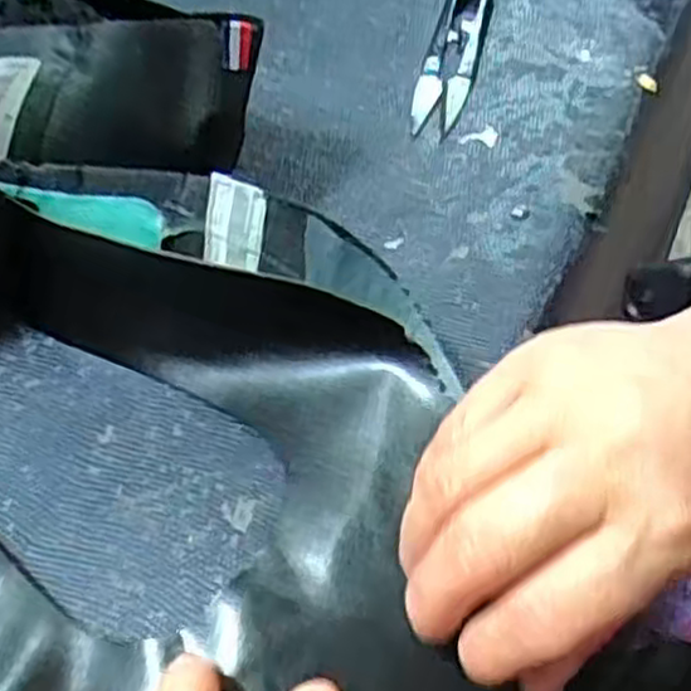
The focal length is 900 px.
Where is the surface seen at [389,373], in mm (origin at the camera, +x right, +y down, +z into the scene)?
(13, 8, 261)

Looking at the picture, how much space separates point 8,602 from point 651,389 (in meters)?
0.171

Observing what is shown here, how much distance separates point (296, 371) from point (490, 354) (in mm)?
64

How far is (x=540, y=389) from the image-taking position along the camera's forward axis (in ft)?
0.675

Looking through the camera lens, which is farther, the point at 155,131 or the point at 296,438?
the point at 155,131

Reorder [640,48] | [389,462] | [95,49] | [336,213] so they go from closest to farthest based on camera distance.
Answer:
1. [389,462]
2. [95,49]
3. [336,213]
4. [640,48]

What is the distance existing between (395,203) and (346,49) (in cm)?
9.8

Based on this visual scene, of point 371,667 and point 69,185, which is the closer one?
point 371,667

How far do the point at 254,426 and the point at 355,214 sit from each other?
3.77 inches

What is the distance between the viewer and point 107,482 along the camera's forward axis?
0.276m

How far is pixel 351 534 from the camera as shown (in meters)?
0.244

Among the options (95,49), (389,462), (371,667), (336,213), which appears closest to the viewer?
(371,667)

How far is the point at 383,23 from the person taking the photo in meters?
0.405

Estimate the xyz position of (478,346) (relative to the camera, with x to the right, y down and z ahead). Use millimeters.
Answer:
(44, 1, 292)

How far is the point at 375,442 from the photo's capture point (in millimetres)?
256

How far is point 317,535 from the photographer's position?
0.246 metres

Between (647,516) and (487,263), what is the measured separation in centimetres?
14.7

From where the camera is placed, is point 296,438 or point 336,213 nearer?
point 296,438

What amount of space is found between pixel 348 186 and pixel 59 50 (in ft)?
0.353

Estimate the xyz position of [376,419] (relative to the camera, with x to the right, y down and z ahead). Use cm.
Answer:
(1.0, 2.1, 25.9)

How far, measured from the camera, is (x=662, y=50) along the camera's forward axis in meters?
0.379

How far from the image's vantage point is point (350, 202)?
1.099ft

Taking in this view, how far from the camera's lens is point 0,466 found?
282 millimetres
